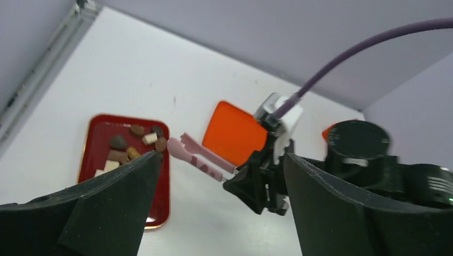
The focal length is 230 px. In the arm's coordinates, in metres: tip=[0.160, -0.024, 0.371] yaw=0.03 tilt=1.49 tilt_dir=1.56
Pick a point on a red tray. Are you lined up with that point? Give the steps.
Red tray: at (109, 125)
Where the gripper would land if lowered vertically: (143, 238)
Offset right in the image: about -0.119 m
Offset up in the image: about 0.221 m
Image right, in the arm's axes = (cos(yaw), sin(yaw)) = (cos(0.03), sin(0.03)) = (1.000, 0.030)
Image up, in the arm's axes = (-sin(yaw), cos(yaw)) = (-0.030, 1.000)
Move = offset right * image right + offset up * image up = -0.119 * (1.000, 0.030) + 0.221 * (-0.030, 1.000) = (-0.126, 0.217) m
Goal = tip + move = (0.160, -0.024) + (-0.126, 0.217) = (0.034, 0.193) m
Length of the move = sqrt((-0.126)^2 + 0.217^2) = 0.251 m
Lined up (within 0.02 m)? 0.251 >= 0.02, so no
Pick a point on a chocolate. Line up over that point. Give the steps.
Chocolate: at (118, 145)
Where the gripper would land if lowered vertically: (143, 238)
Offset right in the image: about -0.087 m
Offset up in the image: about 0.170 m
Image right, in the arm's axes = (cos(yaw), sin(yaw)) = (cos(0.03), sin(0.03)) = (1.000, 0.030)
Image up, in the arm's axes = (-sin(yaw), cos(yaw)) = (-0.030, 1.000)
Move = offset right * image right + offset up * image up = -0.087 * (1.000, 0.030) + 0.170 * (-0.030, 1.000) = (-0.092, 0.167) m
Goal = tip + move = (0.160, -0.024) + (-0.092, 0.167) = (0.068, 0.143) m
Length of the move = sqrt((-0.092)^2 + 0.167^2) = 0.191 m
Lined up before moving (within 0.02 m)? 0.191 >= 0.02, so no
